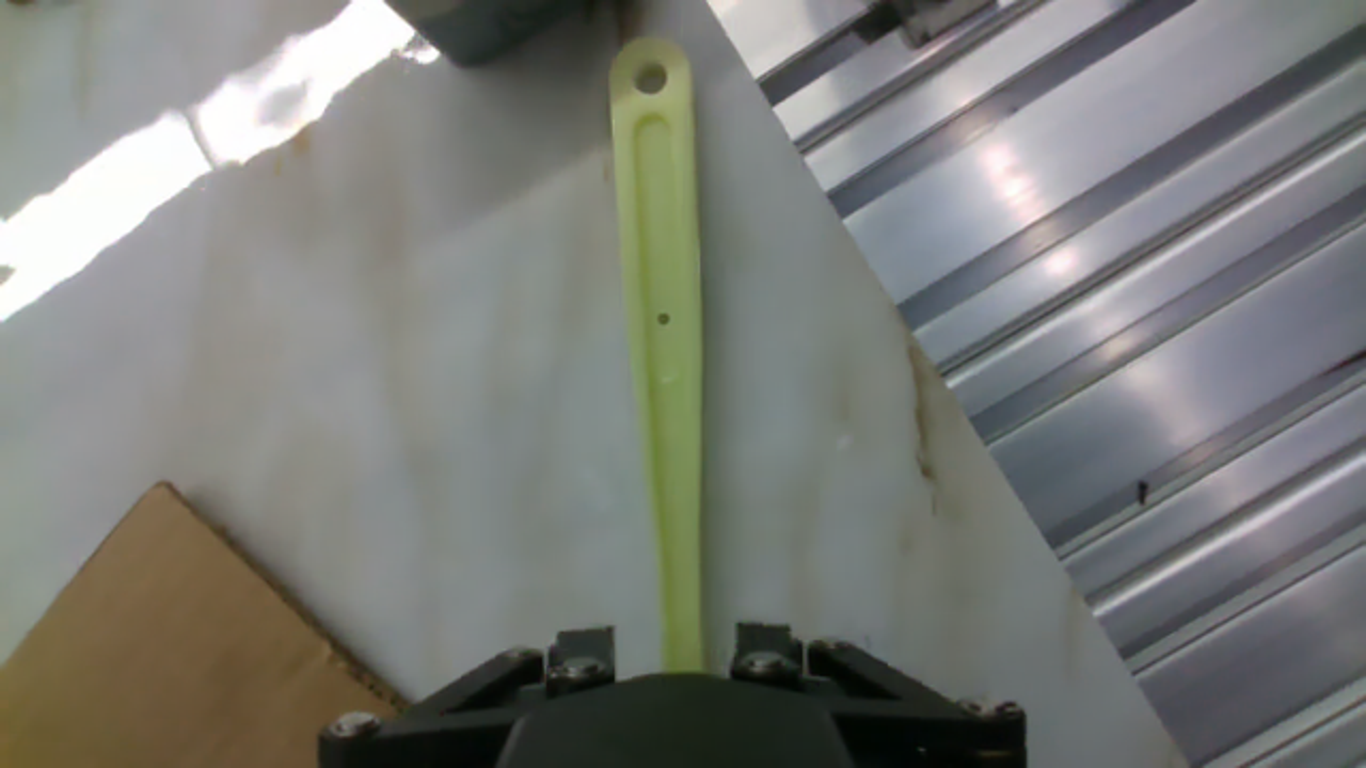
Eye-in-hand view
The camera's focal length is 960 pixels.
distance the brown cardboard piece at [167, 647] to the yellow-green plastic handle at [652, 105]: 22.0 cm
